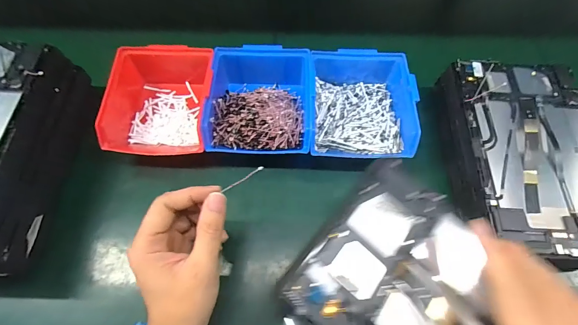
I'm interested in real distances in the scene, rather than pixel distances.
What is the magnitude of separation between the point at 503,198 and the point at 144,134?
0.422 meters

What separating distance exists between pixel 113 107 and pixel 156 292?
0.754ft

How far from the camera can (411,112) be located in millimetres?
357

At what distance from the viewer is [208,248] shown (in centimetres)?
24.5

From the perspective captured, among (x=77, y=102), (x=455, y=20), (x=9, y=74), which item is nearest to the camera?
(x=9, y=74)

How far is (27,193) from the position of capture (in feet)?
0.982

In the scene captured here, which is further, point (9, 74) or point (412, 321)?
point (9, 74)

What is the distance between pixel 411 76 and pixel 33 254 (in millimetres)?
454

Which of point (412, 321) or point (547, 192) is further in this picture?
point (547, 192)

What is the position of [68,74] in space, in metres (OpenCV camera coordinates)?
(-0.254, -0.101, 0.354)

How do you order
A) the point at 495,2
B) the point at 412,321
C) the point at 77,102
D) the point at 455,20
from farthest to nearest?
the point at 455,20 → the point at 495,2 → the point at 77,102 → the point at 412,321

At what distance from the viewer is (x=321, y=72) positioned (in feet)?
1.398

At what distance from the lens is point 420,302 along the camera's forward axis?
0.225m

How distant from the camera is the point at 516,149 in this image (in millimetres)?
343

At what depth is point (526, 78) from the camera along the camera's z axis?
0.386 meters

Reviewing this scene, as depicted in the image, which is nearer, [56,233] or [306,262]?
[306,262]

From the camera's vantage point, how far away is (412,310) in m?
0.223

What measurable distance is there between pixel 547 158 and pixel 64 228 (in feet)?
1.756

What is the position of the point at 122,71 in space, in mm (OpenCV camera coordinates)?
(-202, -110, 373)

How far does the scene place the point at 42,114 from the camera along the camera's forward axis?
31.7cm

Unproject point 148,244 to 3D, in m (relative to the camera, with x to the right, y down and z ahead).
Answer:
(-0.109, 0.063, 0.239)

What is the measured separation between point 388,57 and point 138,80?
0.330 m

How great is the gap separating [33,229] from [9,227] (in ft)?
0.087
